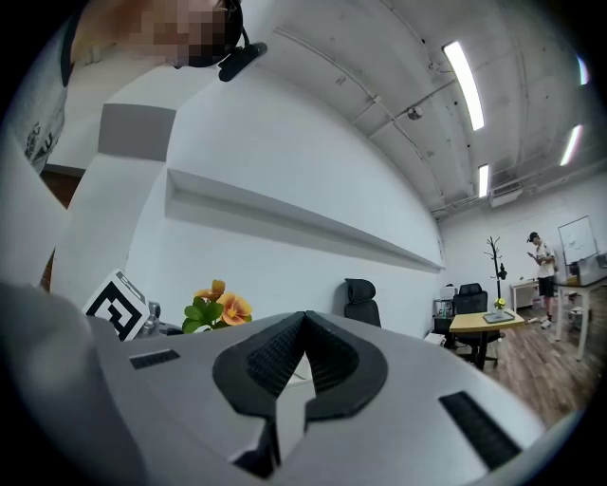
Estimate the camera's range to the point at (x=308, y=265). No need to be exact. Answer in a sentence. The estimated depth of the point at (x=308, y=265) from the camera is 86 centimetres.
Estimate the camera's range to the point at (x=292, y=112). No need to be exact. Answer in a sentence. The estimated depth of the point at (x=292, y=112) from the camera is 91 centimetres.
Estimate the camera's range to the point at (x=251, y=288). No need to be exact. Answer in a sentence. The estimated depth of the point at (x=251, y=288) from the camera is 65 centimetres.
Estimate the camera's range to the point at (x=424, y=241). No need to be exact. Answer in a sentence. The estimated depth of the point at (x=424, y=241) from the camera is 206 centimetres.
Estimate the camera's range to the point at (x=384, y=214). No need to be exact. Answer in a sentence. The estimated depth of the point at (x=384, y=214) from the camera is 127 centimetres.
